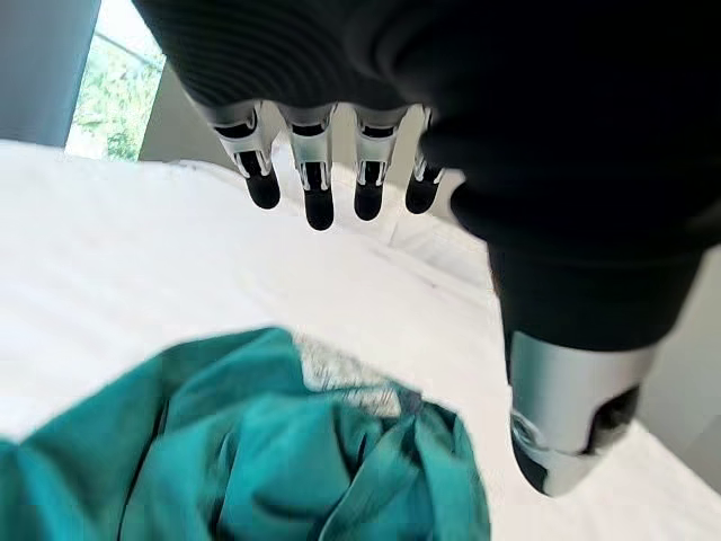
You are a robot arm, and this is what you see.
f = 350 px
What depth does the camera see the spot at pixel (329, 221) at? ~19.3 cm
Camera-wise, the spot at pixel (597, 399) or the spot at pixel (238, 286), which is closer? The spot at pixel (597, 399)
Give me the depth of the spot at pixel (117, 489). ~14.2 cm
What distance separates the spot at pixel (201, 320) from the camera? ~32.6 cm
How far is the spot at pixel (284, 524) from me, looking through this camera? ~13.8 cm
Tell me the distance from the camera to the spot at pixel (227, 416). ~17.0 cm
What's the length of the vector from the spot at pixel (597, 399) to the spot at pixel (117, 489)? ~17.3 cm
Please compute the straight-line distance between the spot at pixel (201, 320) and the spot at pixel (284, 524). ~23.2 cm
